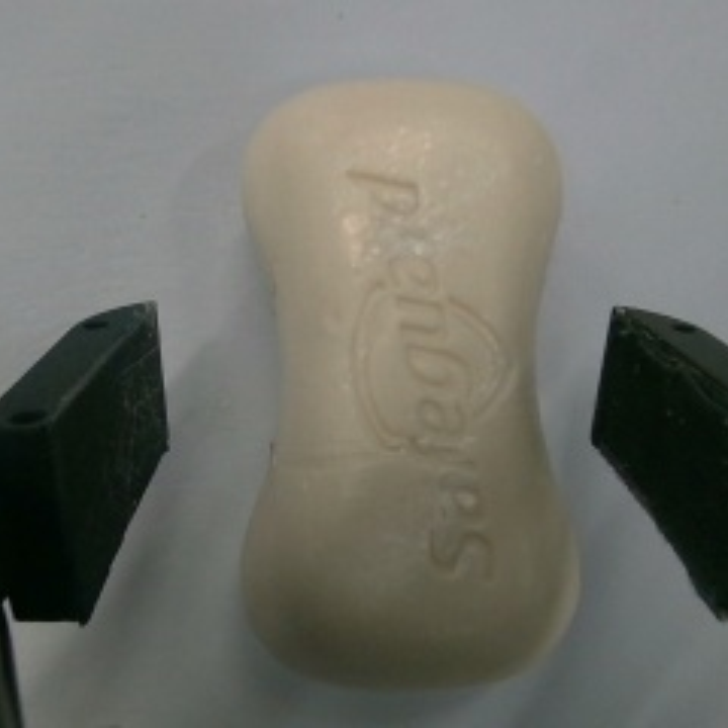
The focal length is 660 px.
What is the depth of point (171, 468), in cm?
11.8
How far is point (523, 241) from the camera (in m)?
0.094
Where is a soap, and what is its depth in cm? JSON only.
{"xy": [414, 583], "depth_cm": 8.7}
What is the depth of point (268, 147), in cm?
9.8
